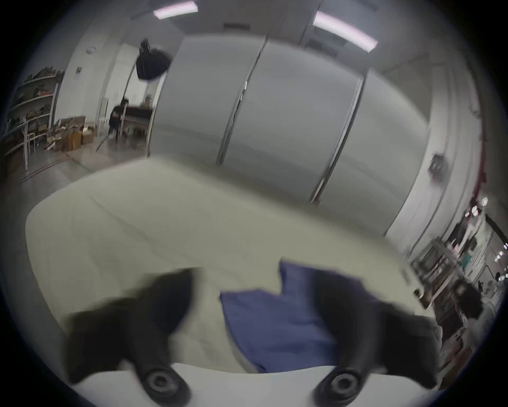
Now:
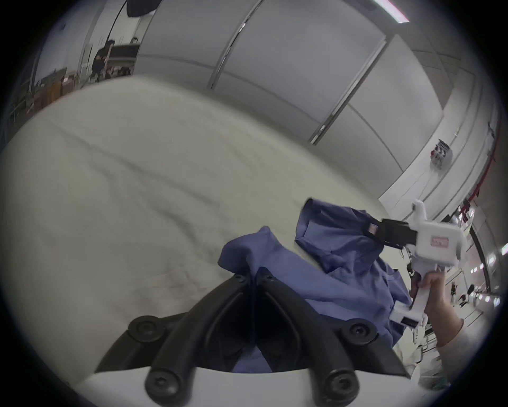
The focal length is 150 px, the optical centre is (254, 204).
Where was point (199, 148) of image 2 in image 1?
[224, 240]
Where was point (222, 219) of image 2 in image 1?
[243, 287]
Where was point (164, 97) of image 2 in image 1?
[189, 186]
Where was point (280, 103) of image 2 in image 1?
[282, 165]
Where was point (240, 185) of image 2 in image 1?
[253, 264]
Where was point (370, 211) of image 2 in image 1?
[367, 254]
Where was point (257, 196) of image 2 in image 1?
[263, 270]
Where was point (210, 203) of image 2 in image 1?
[236, 279]
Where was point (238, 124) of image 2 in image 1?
[248, 208]
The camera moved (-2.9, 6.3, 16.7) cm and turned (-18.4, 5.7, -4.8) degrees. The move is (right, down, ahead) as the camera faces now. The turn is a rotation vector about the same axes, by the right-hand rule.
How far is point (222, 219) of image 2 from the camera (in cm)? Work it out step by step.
Same point in image 1: (243, 287)
Lens distortion: too large to triangulate
Estimated depth ≈ 19.1 cm
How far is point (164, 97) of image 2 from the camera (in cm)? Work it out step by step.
Same point in image 1: (189, 186)
Lens distortion: too large to triangulate
Estimated depth ≈ 34.7 cm
